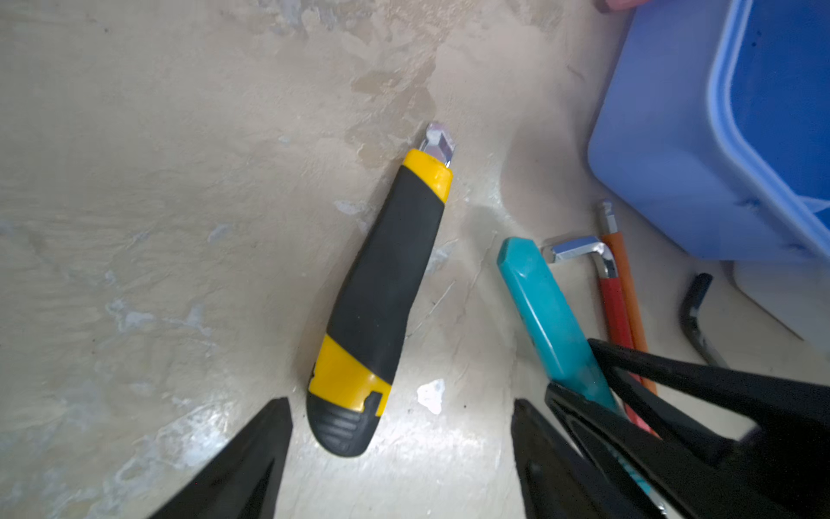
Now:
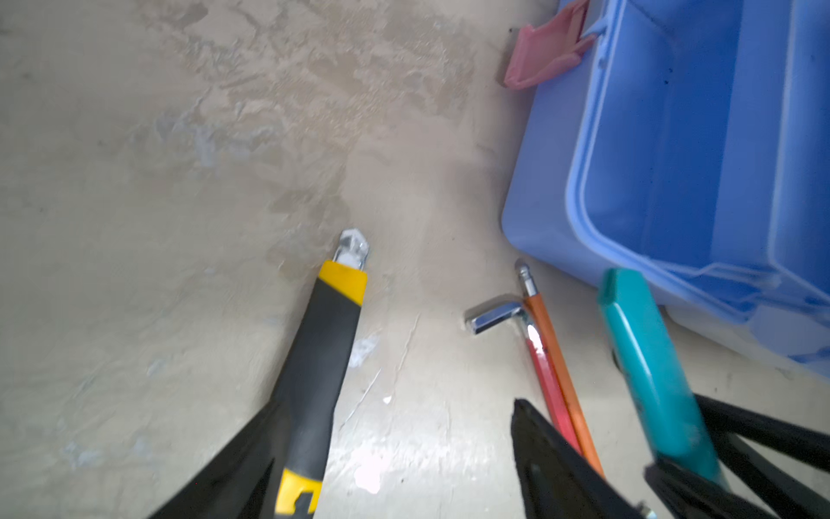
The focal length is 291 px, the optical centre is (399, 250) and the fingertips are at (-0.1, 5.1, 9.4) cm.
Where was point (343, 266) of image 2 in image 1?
[431, 158]
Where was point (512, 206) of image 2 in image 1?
[605, 131]
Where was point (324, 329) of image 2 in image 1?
[407, 222]
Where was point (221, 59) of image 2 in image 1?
out of view
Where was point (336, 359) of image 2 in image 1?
[415, 258]
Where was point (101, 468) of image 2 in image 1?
[150, 334]
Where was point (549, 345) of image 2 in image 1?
[625, 286]
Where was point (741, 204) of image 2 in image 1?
out of view
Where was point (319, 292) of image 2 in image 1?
[404, 182]
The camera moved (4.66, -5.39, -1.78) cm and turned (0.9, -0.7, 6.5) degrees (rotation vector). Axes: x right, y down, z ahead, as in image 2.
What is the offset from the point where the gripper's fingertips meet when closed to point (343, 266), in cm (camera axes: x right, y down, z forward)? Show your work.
Match in image 1: (431, 158)
Lens distortion: small
Without the rotation = (431, 158) rotated by (-0.9, 0.7, -6.5) degrees = (424, 160)
Shift in y = 160 - 266 = -106 px
Pixels from centre = 160 - 250 = -90 px
Depth = (focal length * move down - pixels from centre * move ahead) / shift = (291 * (-5.39) - (-90) * (-1.78)) / (-106) = (-1568.49 - 160.2) / (-106) = -1728.69 / (-106) = 16.3 cm
Right of the camera = (x - centre x) * depth / focal length = (343 - 399) * 16.3 / 291 = -3.1 cm
Down from the camera = (y - centre y) * depth / focal length = (266 - 250) * 16.3 / 291 = 0.9 cm
Offset = (right, down, depth) - fingertips = (-3.1, 0.9, 16.3) - (-0.1, 5.1, 9.4) = (-3.0, -4.2, 6.9) cm
Would closing now pinch that exact spot? no
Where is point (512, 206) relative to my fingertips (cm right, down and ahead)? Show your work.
Match in image 1: (605, 131)
Lens distortion: small
Without the rotation = (605, 131) rotated by (-0.9, 0.7, -6.5) degrees = (594, 113)
Shift in y = 113 - 206 = -93 px
Pixels from centre = 113 - 250 = -137 px
Depth = (focal length * move down - pixels from centre * move ahead) / shift = (291 * (-5.39) - (-137) * (-1.78)) / (-93) = (-1568.49 - 243.86) / (-93) = -1812.35 / (-93) = 19.5 cm
Right of the camera ≈ 7.6 cm
Down from the camera ≈ -2.8 cm
Offset = (right, down, depth) - fingertips = (7.6, -2.8, 19.5) - (-0.1, 5.1, 9.4) = (7.7, -7.9, 10.1) cm
Would closing now pinch that exact spot? no
